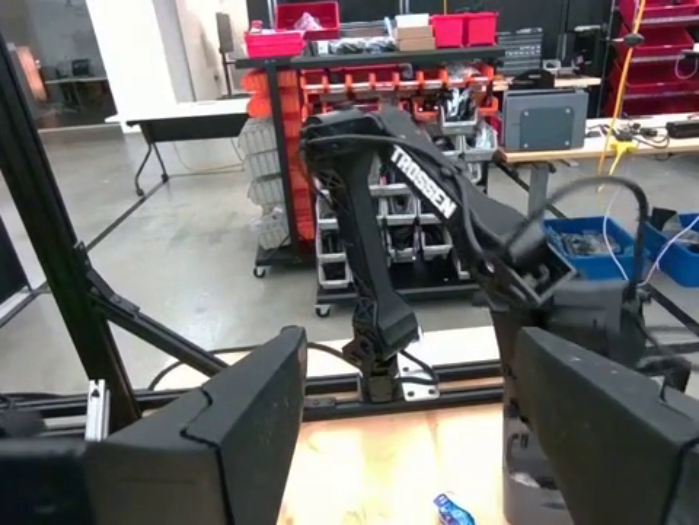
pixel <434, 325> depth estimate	209 centimetres
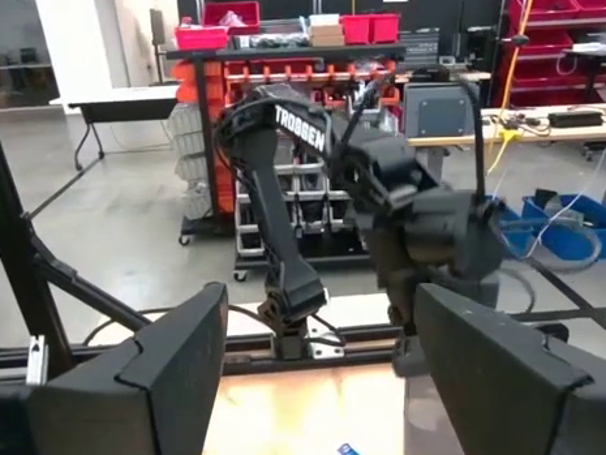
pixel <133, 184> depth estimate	379 centimetres
